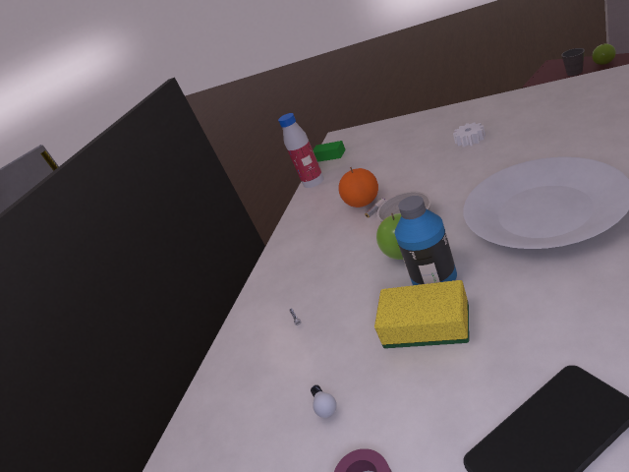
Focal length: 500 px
Question: I'd like the distance from the camera to the block at 329,150. [meters]
Answer: It's about 1.030 m away.

Question: Distance of the gear at 469,134 from the lens (meters)?
Answer: The depth is 0.872 m.

Question: What is the depth value of the surface at 102,170 (meters)?
Answer: Looks like 0.979 m.

Question: is the bottle at 301,151 more distant from the lens than the surface at 388,262
(yes/no)
Answer: Yes.

Question: Say the depth of the sponge at 423,315. [meters]
Answer: 0.549 m or so.

